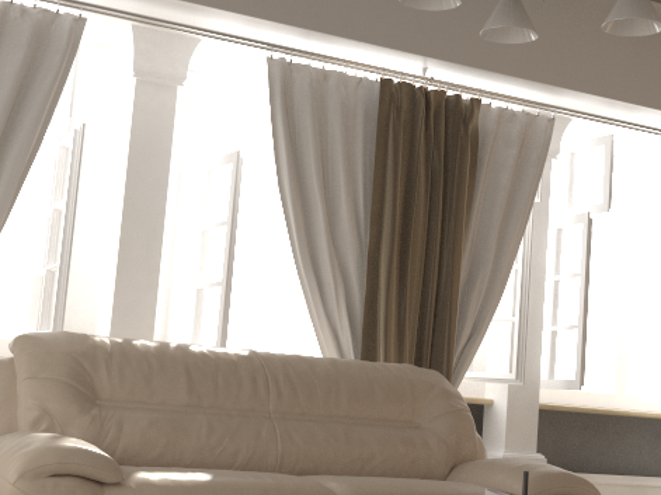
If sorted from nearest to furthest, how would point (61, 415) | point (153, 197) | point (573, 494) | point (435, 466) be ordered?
point (61, 415) → point (573, 494) → point (435, 466) → point (153, 197)

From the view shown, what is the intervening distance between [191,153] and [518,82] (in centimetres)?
162

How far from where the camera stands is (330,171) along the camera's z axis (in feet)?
18.3

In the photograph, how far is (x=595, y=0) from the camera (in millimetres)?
6111

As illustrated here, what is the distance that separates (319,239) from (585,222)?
1.65 metres

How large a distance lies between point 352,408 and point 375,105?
163 centimetres

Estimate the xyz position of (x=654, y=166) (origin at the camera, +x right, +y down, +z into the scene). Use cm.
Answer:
(197, -49, 755)

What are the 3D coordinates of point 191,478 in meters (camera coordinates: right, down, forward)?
(-0.42, 0.70, 3.76)

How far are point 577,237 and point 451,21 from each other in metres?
2.03

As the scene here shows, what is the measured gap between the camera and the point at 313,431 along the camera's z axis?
4.49 meters

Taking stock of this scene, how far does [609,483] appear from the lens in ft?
22.7

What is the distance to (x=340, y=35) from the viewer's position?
5.42 metres

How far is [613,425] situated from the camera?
712 centimetres

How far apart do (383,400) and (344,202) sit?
1.15 m

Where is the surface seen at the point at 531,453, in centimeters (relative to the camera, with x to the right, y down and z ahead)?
(102, 105, 636)

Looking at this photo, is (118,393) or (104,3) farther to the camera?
(104,3)

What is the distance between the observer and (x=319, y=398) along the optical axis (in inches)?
181

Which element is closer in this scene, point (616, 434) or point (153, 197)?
point (153, 197)

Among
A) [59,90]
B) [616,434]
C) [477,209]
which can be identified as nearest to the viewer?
[59,90]

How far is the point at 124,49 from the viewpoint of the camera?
5611mm

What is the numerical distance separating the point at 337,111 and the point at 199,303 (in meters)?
1.09

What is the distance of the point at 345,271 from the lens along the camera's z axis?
18.3 feet

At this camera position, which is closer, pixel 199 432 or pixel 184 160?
pixel 199 432
